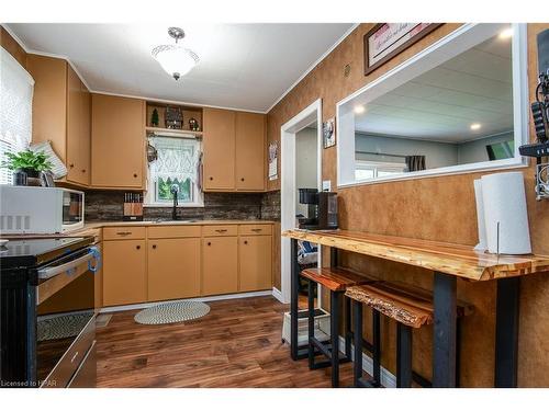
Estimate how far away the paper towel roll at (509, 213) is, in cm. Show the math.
Edge pixels: (501, 172), (510, 255)
Real size: about 30.1 cm
Size in pixels = sqrt((510 - 501)^2 + (255 - 172)^2) = 83 px
Focal length: about 270 px
Distance from the camera = focal length * real size / size in pixels = 270 * 30.1 / 83 = 97.9 cm
